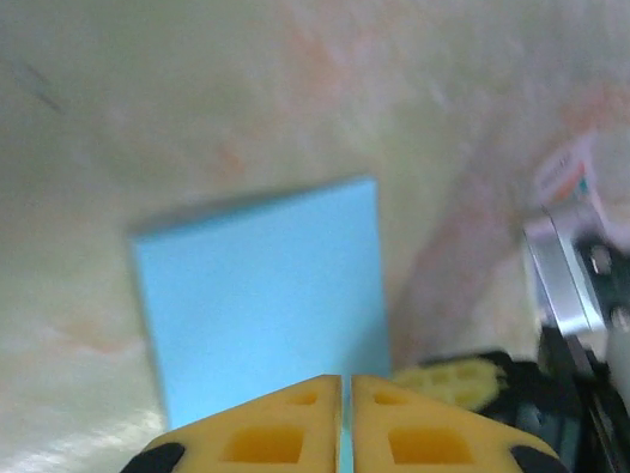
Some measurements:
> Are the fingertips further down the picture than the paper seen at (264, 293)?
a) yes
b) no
a
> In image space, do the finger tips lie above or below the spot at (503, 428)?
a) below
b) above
b
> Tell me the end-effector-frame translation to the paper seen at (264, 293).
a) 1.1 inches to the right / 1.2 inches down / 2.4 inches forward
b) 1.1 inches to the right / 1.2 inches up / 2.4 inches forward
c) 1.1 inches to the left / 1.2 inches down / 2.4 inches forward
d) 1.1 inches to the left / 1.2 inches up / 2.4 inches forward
c
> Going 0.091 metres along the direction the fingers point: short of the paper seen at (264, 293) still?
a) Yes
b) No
b
